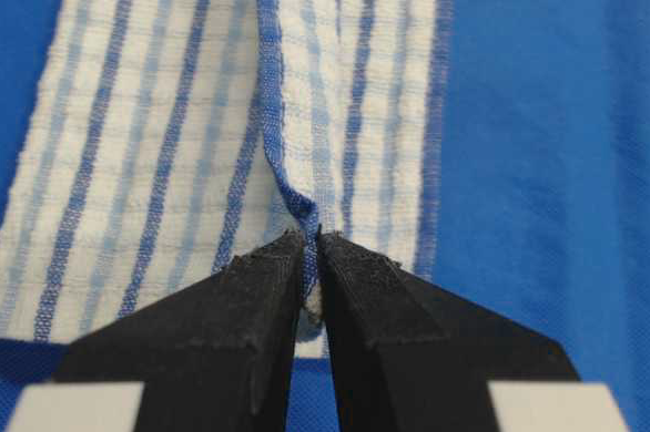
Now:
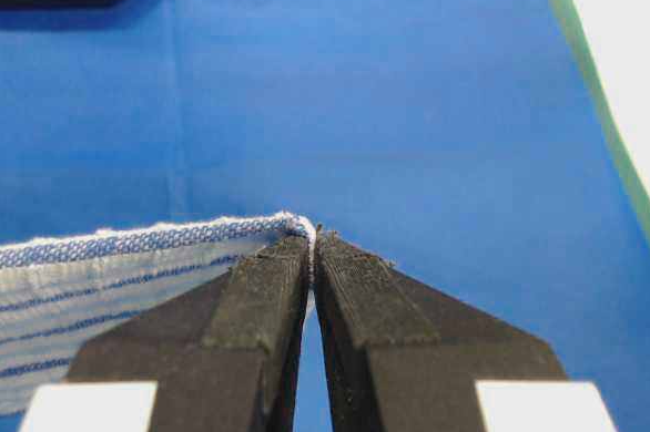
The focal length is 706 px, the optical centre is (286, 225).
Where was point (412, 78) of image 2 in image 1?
out of view
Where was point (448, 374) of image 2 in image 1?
on the gripper
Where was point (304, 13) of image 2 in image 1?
out of view
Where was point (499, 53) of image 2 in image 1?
out of view
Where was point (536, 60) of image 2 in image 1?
out of view
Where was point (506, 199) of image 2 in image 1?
out of view
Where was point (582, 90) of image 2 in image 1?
out of view
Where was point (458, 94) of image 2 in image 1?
out of view
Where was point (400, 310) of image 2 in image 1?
on the gripper
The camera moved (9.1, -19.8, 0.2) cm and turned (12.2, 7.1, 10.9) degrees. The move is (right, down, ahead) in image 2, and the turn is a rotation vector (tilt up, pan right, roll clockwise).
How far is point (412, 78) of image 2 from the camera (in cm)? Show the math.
Same point in image 1: out of view, so can't triangulate
Depth ≈ 41.8 cm
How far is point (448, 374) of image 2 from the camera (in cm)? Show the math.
Same point in image 1: it moves with the camera, so can't triangulate
Depth ≈ 7.5 cm
